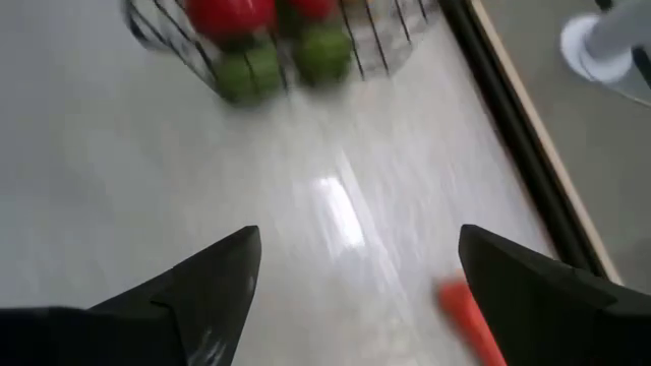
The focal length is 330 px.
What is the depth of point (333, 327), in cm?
26.3
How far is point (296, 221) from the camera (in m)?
0.280
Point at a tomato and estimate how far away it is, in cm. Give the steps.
Pixel: (225, 19)
Endpoints: (190, 20), (274, 20)
Size in pixels = 274 − 190 = 84 px
True size ≈ 6.4 cm
Distance = focal length × true size ÷ size in pixels = 330 × 6.4 ÷ 84 = 25.1 cm
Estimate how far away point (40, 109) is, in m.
0.287
